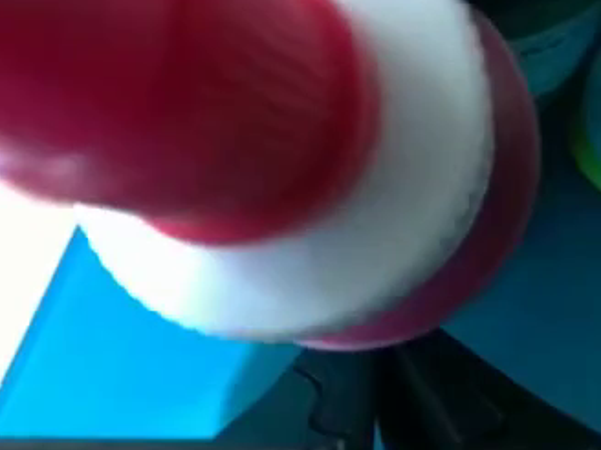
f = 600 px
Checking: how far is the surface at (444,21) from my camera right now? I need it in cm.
5.2 centimetres.

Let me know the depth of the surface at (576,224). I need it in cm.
Somewhere near 11.9 centimetres.

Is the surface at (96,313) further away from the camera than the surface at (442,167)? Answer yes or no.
Yes

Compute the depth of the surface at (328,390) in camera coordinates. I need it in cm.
Roughly 6.9 centimetres from the viewpoint.

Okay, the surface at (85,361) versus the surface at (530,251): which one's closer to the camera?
The surface at (530,251) is closer.

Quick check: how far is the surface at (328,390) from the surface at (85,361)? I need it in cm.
Roughly 10.2 centimetres.

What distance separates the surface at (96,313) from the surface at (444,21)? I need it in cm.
12.4 centimetres or so.

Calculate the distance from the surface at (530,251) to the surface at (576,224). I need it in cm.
Close to 1.1 centimetres.

